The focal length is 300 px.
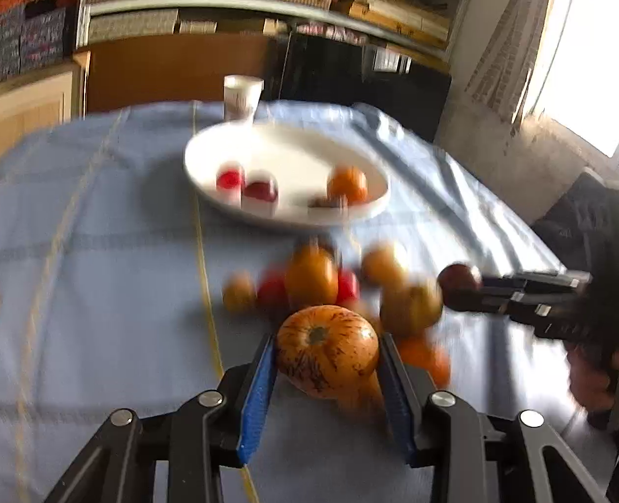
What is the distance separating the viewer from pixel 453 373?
0.702ft

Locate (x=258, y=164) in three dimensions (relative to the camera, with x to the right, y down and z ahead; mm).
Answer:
(-72, -121, 405)

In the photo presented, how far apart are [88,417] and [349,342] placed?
0.576 ft

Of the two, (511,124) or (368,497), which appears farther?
(511,124)

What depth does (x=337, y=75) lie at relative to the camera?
1.235 m

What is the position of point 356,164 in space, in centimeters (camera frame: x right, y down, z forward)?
(6.9, -12.9, 42.9)

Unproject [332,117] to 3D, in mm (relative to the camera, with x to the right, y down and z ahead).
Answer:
(52, -317, 665)

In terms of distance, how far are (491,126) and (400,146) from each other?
1.200 meters

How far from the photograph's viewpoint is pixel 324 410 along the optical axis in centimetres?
17.8

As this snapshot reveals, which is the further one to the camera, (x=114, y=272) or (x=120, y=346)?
(x=114, y=272)

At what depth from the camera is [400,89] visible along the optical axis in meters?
1.382

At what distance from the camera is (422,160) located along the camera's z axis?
1.873 feet

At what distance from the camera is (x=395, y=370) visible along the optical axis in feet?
0.288

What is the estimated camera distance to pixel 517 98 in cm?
107.7

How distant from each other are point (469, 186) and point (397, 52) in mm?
1230

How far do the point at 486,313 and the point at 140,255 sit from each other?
28.6 cm

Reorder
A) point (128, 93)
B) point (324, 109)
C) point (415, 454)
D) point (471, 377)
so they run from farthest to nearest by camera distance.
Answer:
point (128, 93) > point (324, 109) > point (471, 377) > point (415, 454)

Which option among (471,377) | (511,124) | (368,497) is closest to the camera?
(368,497)

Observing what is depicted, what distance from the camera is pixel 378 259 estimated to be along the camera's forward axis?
10.61 inches

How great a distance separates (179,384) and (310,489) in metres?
0.105

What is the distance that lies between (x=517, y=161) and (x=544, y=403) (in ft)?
5.009

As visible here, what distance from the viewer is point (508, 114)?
1.154 m
